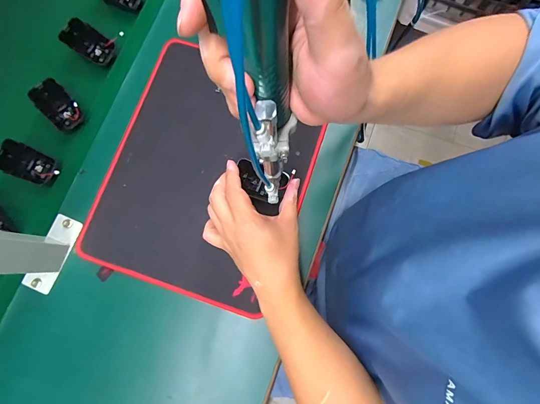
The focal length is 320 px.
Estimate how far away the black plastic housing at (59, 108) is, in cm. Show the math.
Edge pixels: (38, 84), (77, 128)
True span: about 8.4 cm
Apparent span = sqrt((77 - 38)^2 + (128 - 84)^2) = 59 px
Depth = focal length * true span / apparent span = 320 * 8.4 / 59 = 45.6 cm
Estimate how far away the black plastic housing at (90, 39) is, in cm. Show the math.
Edge pixels: (65, 26), (114, 60)
True span: about 8.6 cm
Apparent span = sqrt((114 - 65)^2 + (60 - 26)^2) = 60 px
Depth = focal length * true span / apparent span = 320 * 8.6 / 60 = 45.9 cm
